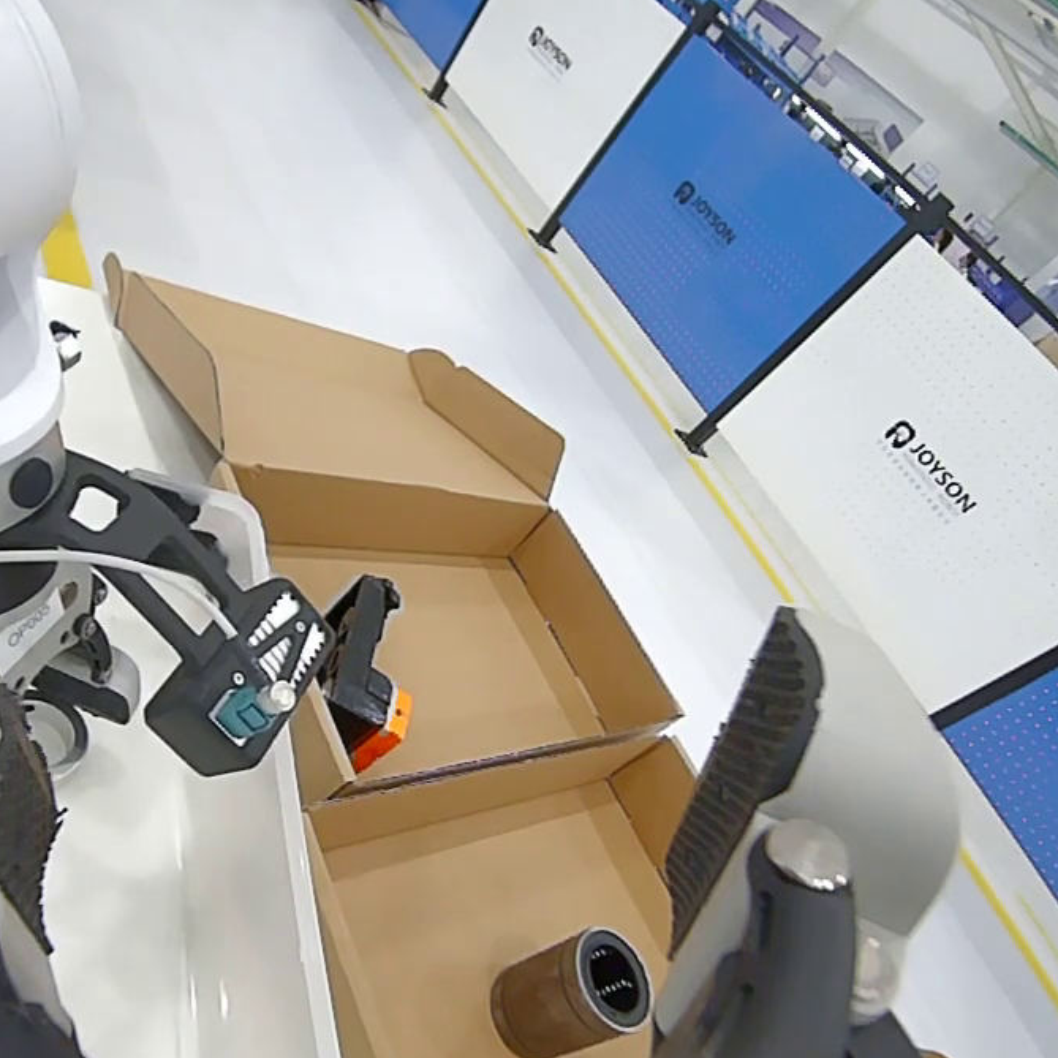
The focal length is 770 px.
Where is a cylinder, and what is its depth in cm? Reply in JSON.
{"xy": [582, 992], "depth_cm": 36.0}
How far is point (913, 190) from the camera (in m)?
2.589
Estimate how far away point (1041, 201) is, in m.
3.174
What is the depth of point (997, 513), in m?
2.378
